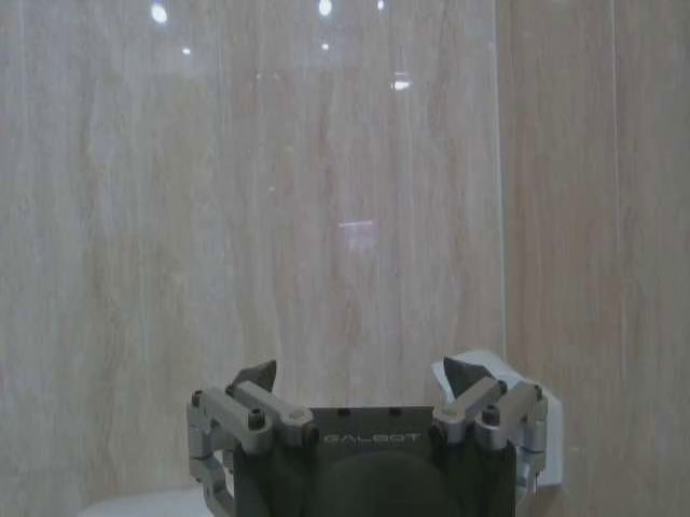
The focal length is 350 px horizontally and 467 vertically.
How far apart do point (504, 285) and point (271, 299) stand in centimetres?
38.8

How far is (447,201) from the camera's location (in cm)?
58.0

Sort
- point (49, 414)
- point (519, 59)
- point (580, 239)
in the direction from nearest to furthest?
point (580, 239) < point (519, 59) < point (49, 414)

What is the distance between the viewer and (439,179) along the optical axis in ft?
1.901

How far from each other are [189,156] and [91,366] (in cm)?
30.4

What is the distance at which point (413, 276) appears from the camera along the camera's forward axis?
57.8 centimetres

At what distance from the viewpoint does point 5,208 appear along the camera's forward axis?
0.561 metres

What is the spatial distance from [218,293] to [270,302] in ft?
0.280

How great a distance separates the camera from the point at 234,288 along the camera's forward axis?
0.570m

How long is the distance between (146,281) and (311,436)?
541 mm

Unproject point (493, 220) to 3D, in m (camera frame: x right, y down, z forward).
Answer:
(0.242, -0.056, 0.581)

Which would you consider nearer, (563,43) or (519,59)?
(563,43)

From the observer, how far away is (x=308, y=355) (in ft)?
1.885

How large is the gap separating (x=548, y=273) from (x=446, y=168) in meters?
0.201

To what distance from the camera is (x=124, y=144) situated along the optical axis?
56.4cm

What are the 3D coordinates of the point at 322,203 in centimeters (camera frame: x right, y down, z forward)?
(-4.3, -7.6, 57.3)

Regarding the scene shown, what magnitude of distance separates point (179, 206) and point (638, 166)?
1.971 ft

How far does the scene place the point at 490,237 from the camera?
22.87 inches

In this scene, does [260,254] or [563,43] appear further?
[260,254]

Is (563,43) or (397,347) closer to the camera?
(563,43)

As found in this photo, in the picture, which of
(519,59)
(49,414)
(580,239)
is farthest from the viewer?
(49,414)

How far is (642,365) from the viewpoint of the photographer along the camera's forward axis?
12.89 inches

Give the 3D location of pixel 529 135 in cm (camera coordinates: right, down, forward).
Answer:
(26.1, -14.0, 49.9)
